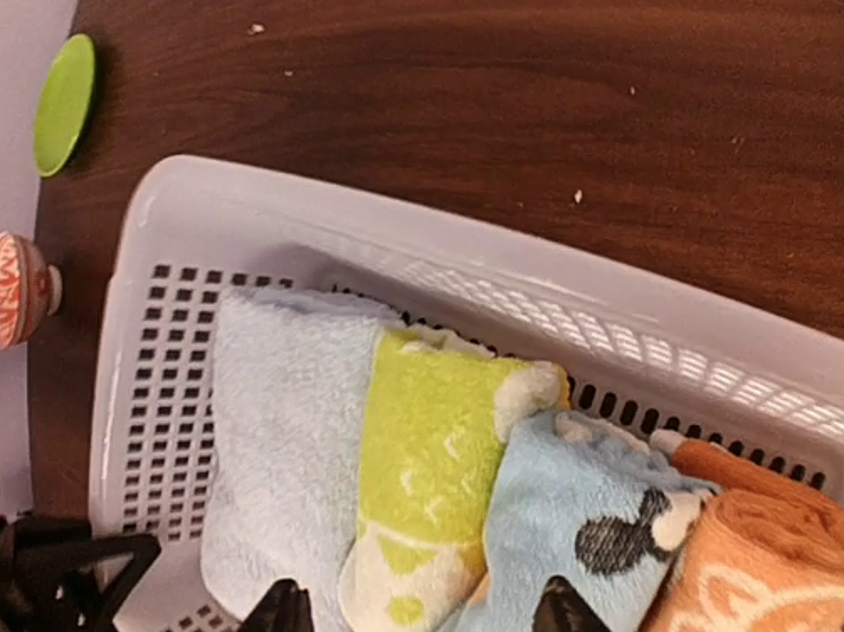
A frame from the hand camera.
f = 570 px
1. Would the right arm have the shorter reach to the white perforated plastic basket at (636, 325), if arms stood at the photo's left and right edges? Return JSON.
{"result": "yes"}
2. To reach the peach-orange towel at (775, 568) from the image centre, should the gripper move towards or away from the image's left edge? Return JSON.
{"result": "away from"}
